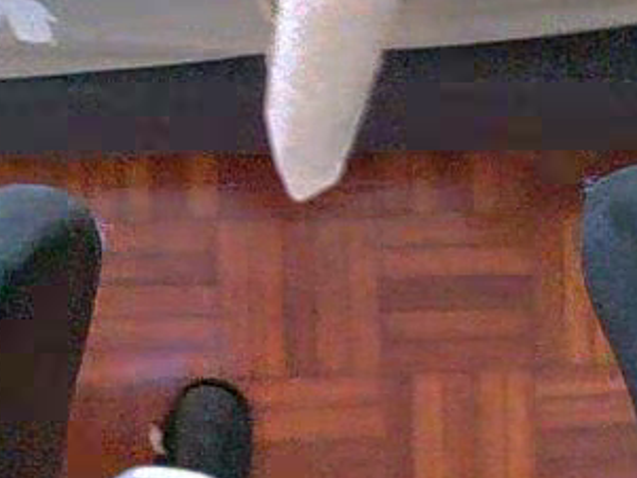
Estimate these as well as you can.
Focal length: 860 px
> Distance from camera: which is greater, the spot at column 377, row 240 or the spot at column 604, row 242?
The spot at column 377, row 240
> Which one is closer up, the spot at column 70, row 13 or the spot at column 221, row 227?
The spot at column 70, row 13
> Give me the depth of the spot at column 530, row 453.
66.6 cm
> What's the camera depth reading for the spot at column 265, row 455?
66.0 cm
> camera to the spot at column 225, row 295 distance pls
66.0 cm
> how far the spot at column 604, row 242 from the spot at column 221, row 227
57.4 cm
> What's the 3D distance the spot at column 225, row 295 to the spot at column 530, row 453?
27.4 cm
